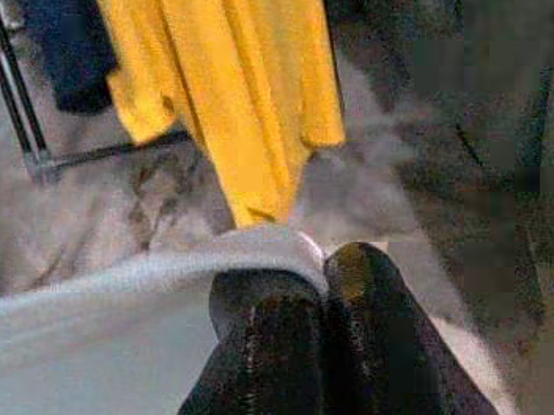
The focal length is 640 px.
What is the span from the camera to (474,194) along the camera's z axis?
103.6 cm

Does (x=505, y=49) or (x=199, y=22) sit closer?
(x=199, y=22)

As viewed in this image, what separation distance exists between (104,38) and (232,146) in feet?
0.634

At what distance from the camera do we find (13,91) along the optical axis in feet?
3.739

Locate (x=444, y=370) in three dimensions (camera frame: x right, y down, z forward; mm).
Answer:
(18, 17, 67)

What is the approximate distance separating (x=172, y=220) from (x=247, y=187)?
360 mm

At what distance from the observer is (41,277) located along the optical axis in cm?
104.0

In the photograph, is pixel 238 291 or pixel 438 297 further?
pixel 438 297

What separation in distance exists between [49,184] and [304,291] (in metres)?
1.222

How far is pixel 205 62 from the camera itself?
66.2 centimetres

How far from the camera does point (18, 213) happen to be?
1171mm

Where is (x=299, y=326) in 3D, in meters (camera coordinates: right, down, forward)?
(0.003, 0.013, 0.070)

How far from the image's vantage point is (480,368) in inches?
32.57

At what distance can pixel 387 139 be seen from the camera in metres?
1.174

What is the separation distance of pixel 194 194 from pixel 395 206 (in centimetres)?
35.1

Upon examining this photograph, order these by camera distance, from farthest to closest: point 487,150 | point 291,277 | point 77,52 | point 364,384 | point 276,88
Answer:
1. point 487,150
2. point 276,88
3. point 77,52
4. point 291,277
5. point 364,384

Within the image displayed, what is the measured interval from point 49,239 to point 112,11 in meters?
0.631

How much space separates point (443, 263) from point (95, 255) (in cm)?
55.9

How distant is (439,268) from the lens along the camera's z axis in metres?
0.940

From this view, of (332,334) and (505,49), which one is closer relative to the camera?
(332,334)

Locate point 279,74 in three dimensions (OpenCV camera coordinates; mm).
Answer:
(3, -151, 750)

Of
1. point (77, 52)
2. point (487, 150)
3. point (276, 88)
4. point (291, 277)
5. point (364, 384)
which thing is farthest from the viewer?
point (487, 150)

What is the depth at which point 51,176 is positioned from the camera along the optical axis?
4.051 ft
